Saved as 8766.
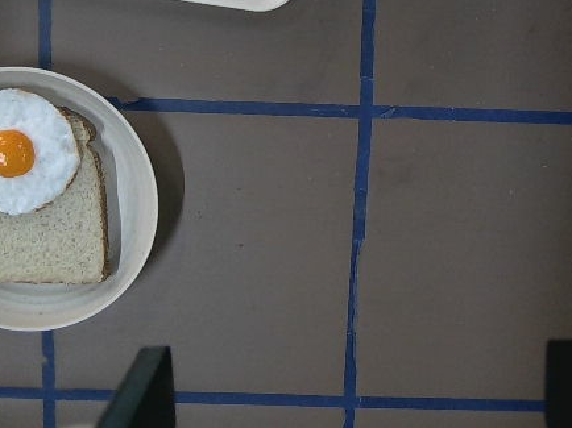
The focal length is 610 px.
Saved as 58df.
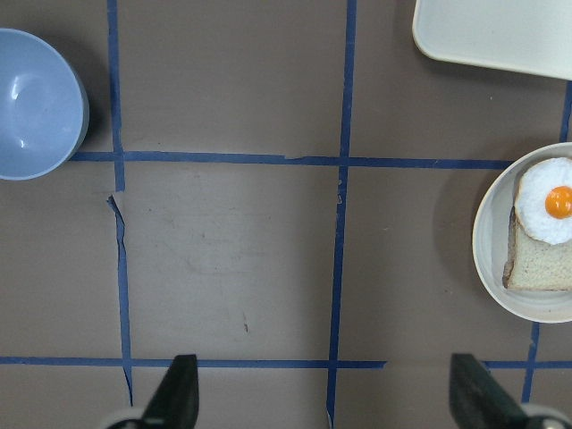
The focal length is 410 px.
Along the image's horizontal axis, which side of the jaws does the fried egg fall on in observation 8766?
Left.
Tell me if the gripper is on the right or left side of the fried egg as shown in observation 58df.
Left.
